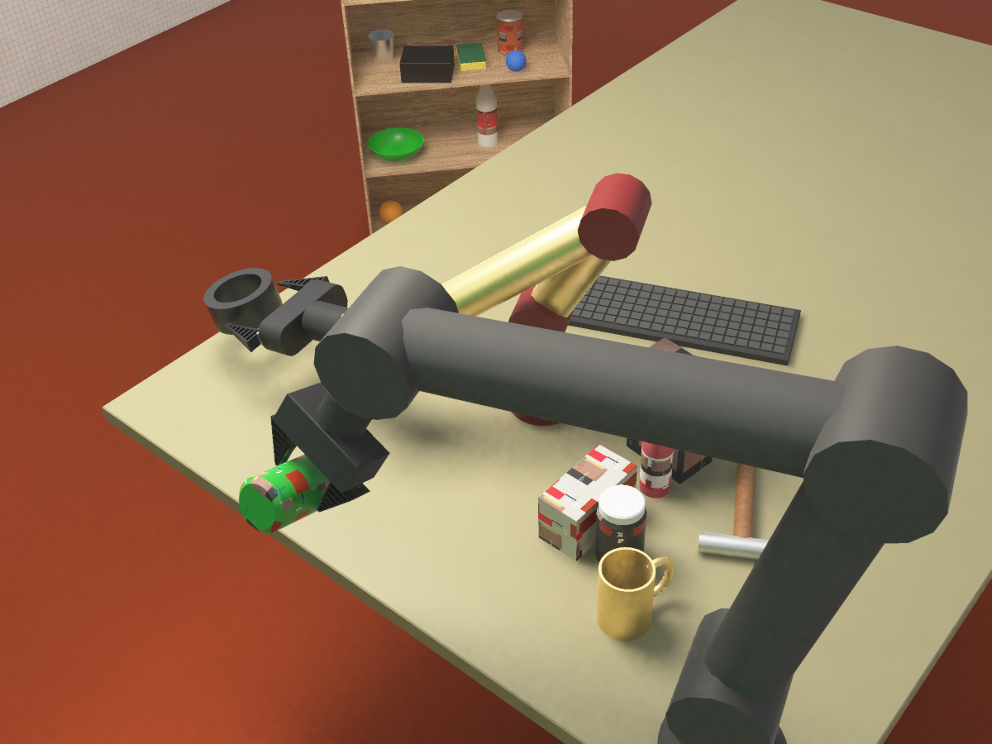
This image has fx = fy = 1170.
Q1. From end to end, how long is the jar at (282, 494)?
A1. close to 0.3ft

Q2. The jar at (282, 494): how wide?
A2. Somewhere near 0.2ft.

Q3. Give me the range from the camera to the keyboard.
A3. Depth: 6.1ft.

